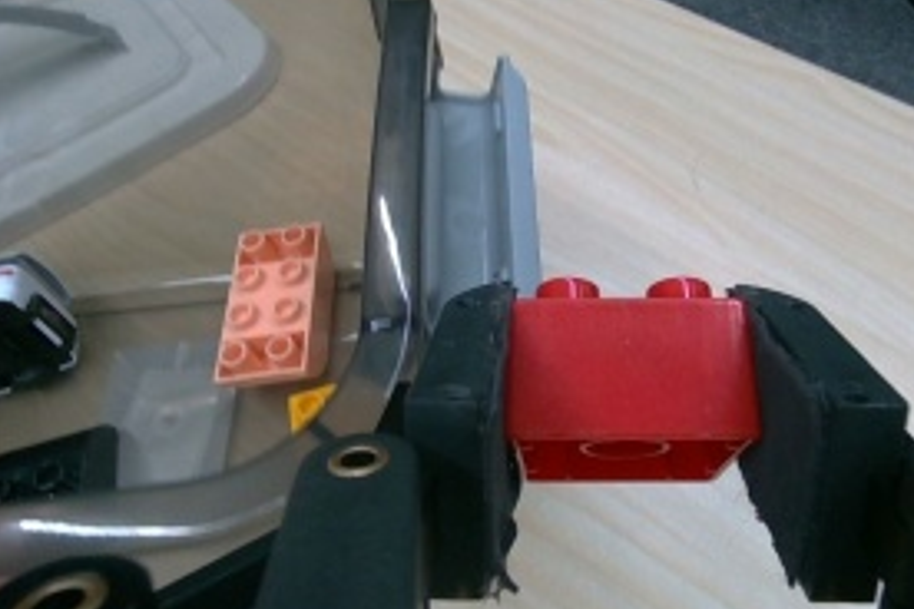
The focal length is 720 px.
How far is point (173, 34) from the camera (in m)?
0.378
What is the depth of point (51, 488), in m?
0.219
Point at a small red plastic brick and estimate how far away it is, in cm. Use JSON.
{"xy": [273, 352], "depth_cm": 24.5}
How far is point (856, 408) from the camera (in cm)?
7.0
